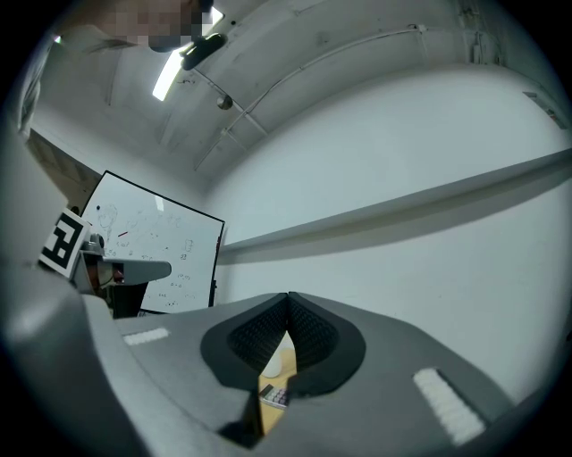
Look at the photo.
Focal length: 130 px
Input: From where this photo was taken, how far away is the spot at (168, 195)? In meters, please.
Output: Approx. 1.876 metres.
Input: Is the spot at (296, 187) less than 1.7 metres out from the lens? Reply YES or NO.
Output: YES.
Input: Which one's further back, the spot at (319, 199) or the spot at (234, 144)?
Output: The spot at (234, 144).
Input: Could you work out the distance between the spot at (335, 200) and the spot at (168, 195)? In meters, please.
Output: Approx. 2.653 metres.
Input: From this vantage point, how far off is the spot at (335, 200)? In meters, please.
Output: Approx. 0.667 metres.
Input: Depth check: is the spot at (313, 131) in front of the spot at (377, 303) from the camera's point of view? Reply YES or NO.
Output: NO.
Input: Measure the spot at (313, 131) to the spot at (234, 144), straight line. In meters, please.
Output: Approx. 1.393 metres.
